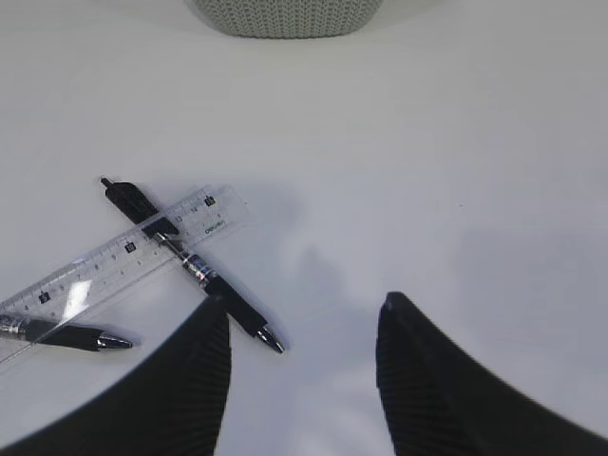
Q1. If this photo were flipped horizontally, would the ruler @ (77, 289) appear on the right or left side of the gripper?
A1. Right

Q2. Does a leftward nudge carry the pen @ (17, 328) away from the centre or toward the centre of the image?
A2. Away from the centre

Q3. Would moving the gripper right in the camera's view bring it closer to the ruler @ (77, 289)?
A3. No

